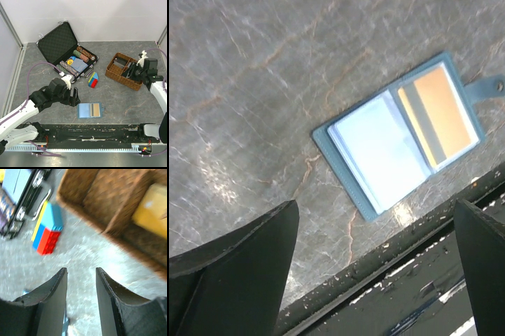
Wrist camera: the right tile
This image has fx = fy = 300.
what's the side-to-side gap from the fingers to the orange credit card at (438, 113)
Right by 2.4 inches
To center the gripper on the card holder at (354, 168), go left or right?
Left
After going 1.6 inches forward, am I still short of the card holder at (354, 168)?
Yes
